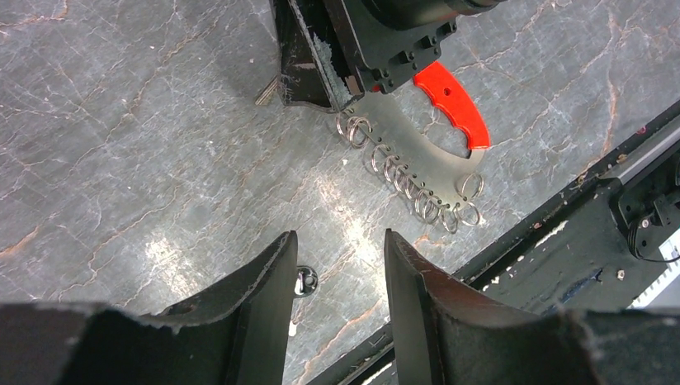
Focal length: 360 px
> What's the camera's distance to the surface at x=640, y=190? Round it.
13 inches
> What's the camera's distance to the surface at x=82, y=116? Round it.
9 inches
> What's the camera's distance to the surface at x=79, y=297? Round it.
9 inches
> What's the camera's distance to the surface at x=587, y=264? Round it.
13 inches
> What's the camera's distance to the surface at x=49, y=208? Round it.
8 inches
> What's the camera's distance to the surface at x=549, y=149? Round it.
13 inches
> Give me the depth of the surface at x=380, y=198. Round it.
11 inches
